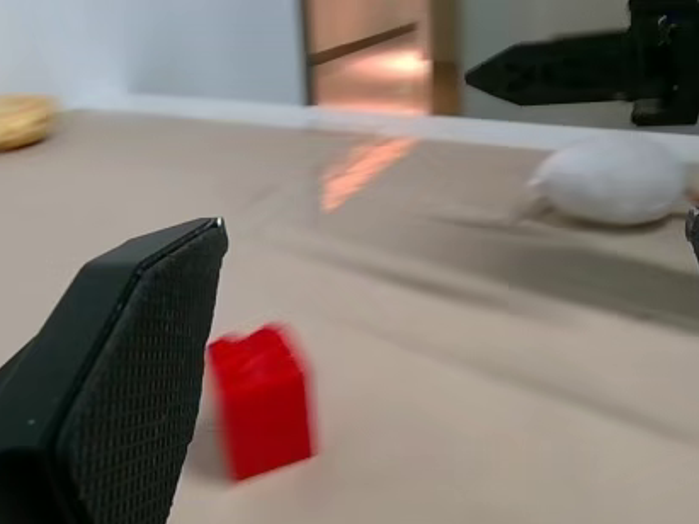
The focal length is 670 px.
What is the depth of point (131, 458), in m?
0.068
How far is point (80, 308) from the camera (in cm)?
7.0
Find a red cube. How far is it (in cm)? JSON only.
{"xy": [257, 371], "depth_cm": 22.2}
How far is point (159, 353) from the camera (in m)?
0.075
